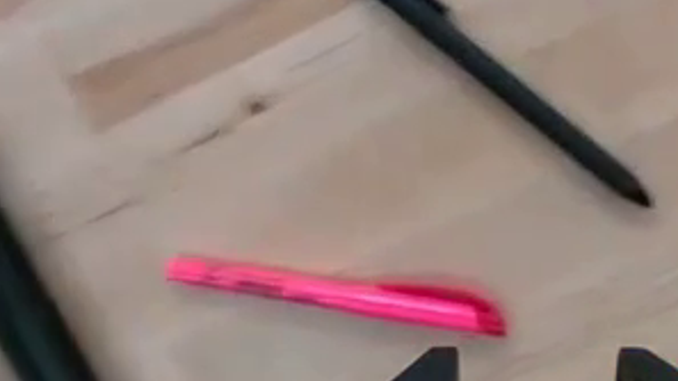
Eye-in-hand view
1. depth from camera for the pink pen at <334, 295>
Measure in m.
0.292
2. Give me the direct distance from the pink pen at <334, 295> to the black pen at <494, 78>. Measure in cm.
10.3
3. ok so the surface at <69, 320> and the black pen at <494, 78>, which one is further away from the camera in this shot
surface at <69, 320>
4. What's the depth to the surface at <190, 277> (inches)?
12.2
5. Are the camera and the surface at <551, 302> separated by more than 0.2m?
Yes.
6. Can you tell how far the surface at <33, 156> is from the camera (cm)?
32.5
